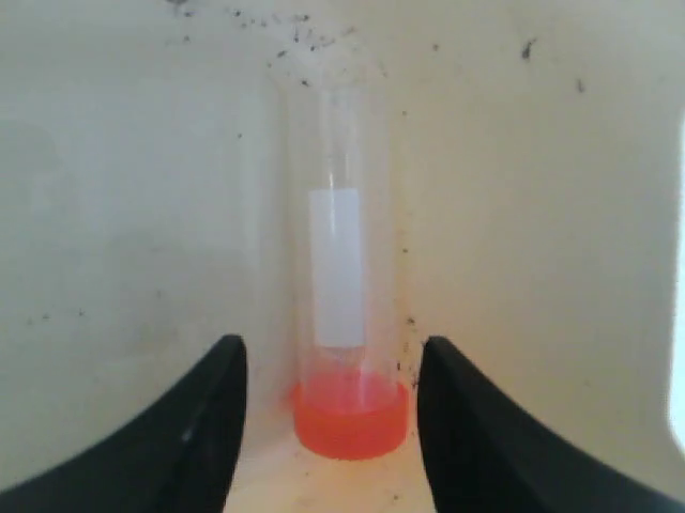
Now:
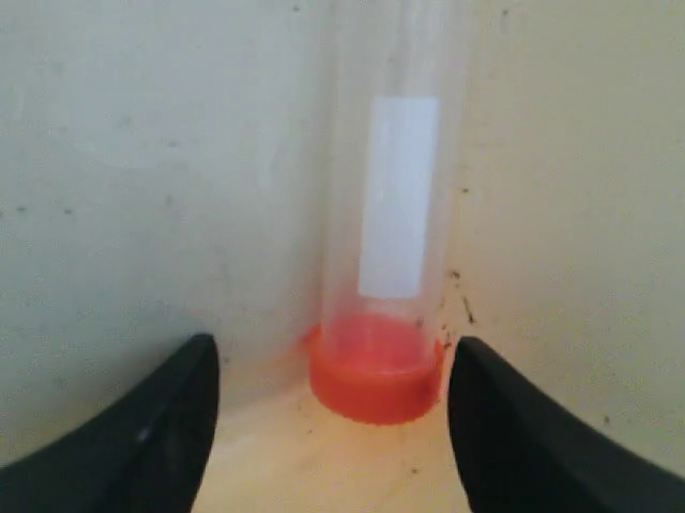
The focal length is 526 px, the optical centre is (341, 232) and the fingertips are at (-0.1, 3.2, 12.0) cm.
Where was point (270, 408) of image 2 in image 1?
[269, 453]
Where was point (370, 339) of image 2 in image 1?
[346, 383]
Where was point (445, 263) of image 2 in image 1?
[398, 312]
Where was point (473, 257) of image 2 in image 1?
[421, 302]
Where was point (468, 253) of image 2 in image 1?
[416, 300]
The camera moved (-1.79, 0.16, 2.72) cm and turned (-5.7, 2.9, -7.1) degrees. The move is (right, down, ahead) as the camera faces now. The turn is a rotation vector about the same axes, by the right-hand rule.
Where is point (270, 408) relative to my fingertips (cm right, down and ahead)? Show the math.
Match in image 1: (269, 453)
Lens distortion: small
With the camera's turn undone = (269, 453) rotated by (5.7, -2.9, 7.1) degrees = (222, 384)
Parallax in x = 222 - 270 = -48 px
Pixels from centre = 222 - 341 = -119 px
Depth = (focal length · move right - pixels from centre · move ahead) / parallax = (526 · (-1.79) - (-119) · 2.72) / (-48) = (-941.54 - (-323.68)) / (-48) = -617.86 / (-48) = 12.9 cm
Right of the camera = (x - centre x) · depth / focal length = (270 - 341) · 12.9 / 526 = -1.7 cm
Down from the camera = (y - centre y) · depth / focal length = (408 - 232) · 12.9 / 526 = 4.3 cm
From the fingertips = (right, down, depth) - fingertips = (-1.7, 4.3, 12.9) - (-0.1, 3.2, 12.0) = (-1.6, 1.1, 0.9) cm
Between the fingers? maybe
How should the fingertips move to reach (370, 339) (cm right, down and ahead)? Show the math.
Match in image 1: (346, 383)
Lens distortion: small
With the camera's turn undone = (346, 383) rotated by (5.7, -2.9, 7.1) degrees = (304, 326)
Parallax in x = 304 - 370 = -66 px
Pixels from centre = 304 - 341 = -37 px
Depth = (focal length · move right - pixels from centre · move ahead) / parallax = (526 · (-1.79) - (-37) · 2.72) / (-66) = (-941.54 - (-100.64)) / (-66) = -840.9 / (-66) = 12.7 cm
Right of the camera = (x - centre x) · depth / focal length = (370 - 341) · 12.7 / 526 = 0.7 cm
Down from the camera = (y - centre y) · depth / focal length = (339 - 232) · 12.7 / 526 = 2.6 cm
From the fingertips = (right, down, depth) - fingertips = (0.7, 2.6, 12.7) - (-0.1, 3.2, 12.0) = (0.8, -0.6, 0.7) cm
Between the fingers? maybe
